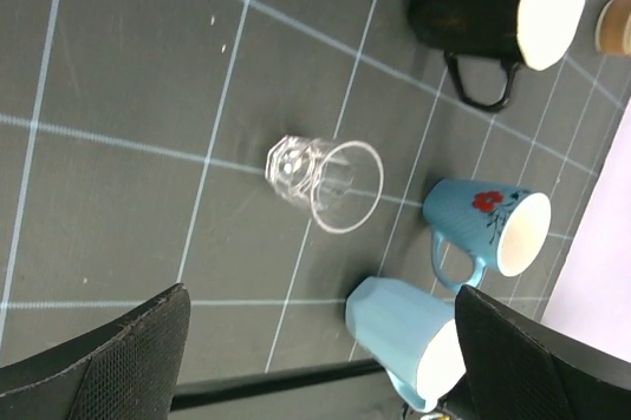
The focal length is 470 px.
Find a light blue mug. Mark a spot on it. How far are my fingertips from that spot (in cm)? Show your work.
Where the fingertips would meet: pixel (321, 293), depth ≈ 14.9 cm
Light blue mug: pixel (498, 222), depth ≈ 40.6 cm
Ahead = object depth − fingertip depth = 40.6 − 14.9 = 25.7 cm
Right of the fingertips ≈ 14.9 cm
Down from the fingertips ≈ -3.0 cm
Distance = √(ahead² + right² + down²) = √(25.7² + 14.9² + (-3.0)²) = 29.9 cm
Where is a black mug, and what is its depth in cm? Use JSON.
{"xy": [508, 6], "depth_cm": 30.5}
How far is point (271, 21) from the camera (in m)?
0.315
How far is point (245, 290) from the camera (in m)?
0.378
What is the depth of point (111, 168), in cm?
28.3
